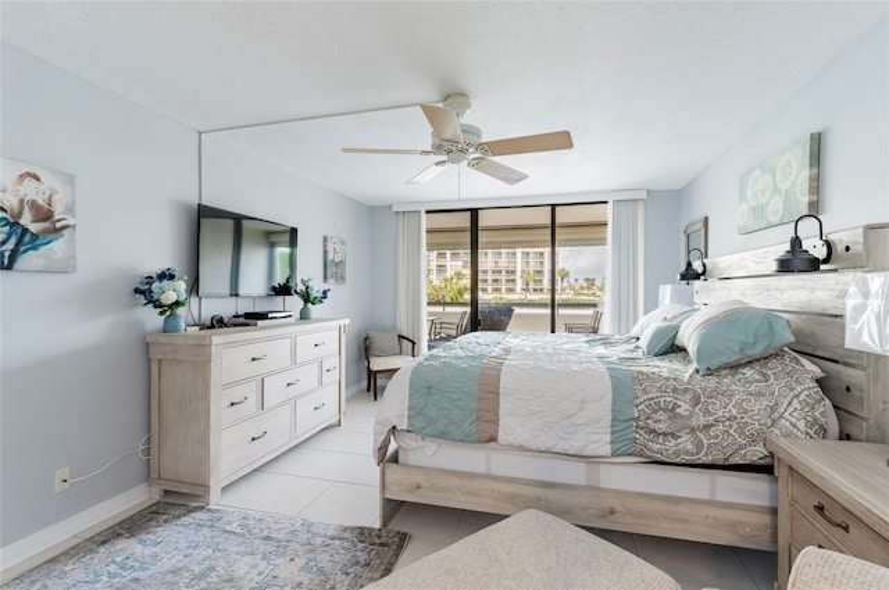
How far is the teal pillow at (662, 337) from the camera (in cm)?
245.9
